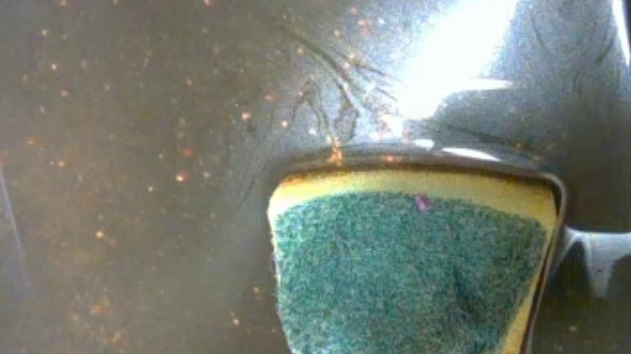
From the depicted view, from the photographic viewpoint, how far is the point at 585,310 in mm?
117

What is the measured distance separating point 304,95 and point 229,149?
0.069ft

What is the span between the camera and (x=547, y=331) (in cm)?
11.9

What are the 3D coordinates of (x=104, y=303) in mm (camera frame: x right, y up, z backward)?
(-50, -31, -145)

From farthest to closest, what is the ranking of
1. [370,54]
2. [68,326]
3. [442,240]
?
1. [68,326]
2. [370,54]
3. [442,240]

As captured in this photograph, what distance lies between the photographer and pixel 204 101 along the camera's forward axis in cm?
13.6

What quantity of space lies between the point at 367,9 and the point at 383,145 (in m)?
0.029

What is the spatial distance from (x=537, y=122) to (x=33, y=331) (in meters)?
0.130

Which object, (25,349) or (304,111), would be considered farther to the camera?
(25,349)

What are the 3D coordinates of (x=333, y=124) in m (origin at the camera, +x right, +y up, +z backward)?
(0.004, 0.011, -0.129)

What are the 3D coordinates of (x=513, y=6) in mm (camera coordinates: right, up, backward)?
(41, 35, -118)

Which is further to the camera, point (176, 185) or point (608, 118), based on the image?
point (176, 185)

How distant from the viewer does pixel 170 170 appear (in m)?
0.139

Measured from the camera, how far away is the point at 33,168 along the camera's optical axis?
147mm

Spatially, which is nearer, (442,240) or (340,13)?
(442,240)

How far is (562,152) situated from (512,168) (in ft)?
0.036

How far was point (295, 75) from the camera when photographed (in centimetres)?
13.0

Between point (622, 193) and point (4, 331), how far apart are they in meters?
0.151

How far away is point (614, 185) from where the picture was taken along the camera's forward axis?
11.4cm

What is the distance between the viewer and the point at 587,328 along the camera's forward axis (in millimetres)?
117

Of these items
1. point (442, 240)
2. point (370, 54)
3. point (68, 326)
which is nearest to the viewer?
point (442, 240)

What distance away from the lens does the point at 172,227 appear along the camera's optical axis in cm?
14.0

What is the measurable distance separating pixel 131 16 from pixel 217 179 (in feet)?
0.133
